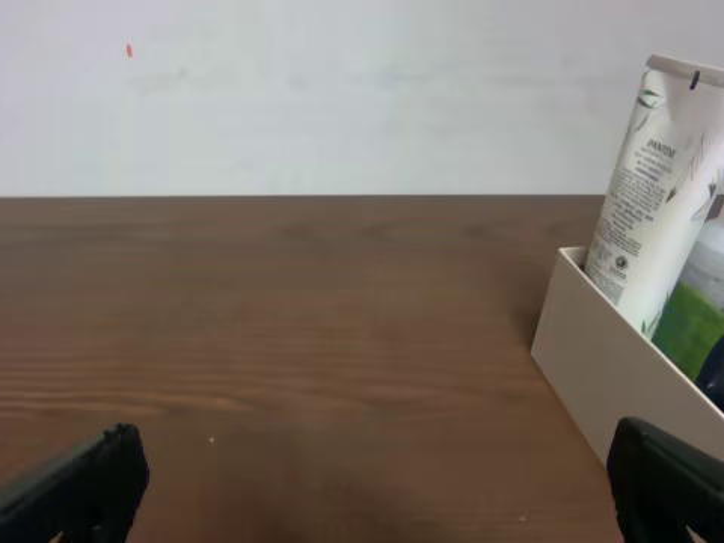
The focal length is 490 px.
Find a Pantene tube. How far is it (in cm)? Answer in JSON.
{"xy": [699, 100], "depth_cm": 23.5}
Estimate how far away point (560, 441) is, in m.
0.305
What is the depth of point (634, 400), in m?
0.255
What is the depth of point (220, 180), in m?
0.598
